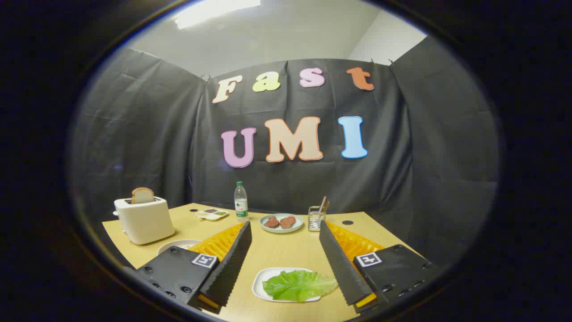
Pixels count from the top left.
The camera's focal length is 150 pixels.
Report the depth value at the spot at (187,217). 66.4 centimetres, roughly.
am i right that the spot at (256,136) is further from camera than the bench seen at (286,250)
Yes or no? yes
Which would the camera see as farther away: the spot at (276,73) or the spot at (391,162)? My answer is the spot at (276,73).
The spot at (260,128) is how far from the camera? I'd say 104.6 centimetres.
